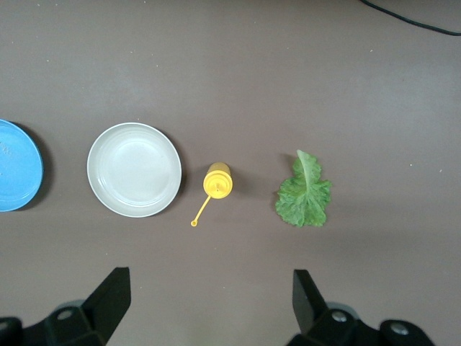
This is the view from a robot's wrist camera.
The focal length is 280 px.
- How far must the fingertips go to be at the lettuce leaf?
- About 44.7 centimetres.
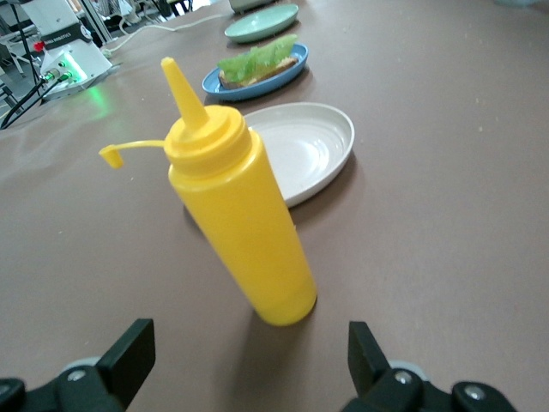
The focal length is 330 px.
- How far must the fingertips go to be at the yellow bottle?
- About 7.8 centimetres.
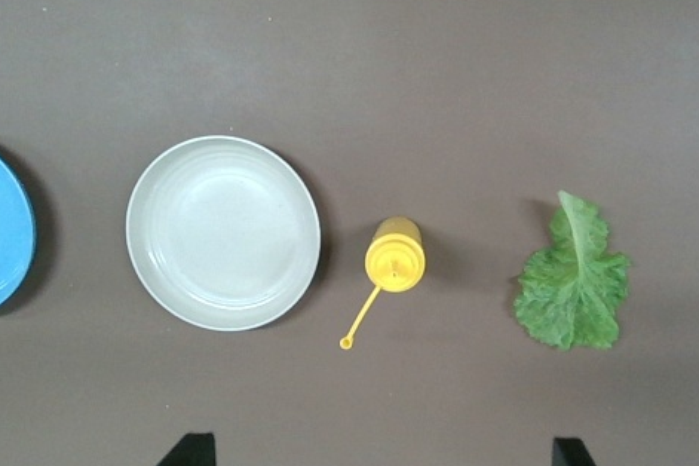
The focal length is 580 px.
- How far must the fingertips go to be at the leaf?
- About 44.6 centimetres.
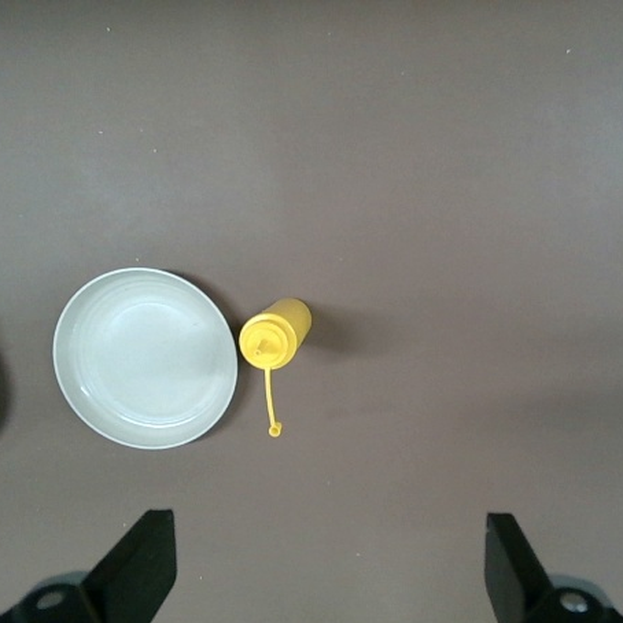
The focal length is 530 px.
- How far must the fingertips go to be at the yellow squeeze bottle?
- About 27.4 centimetres.
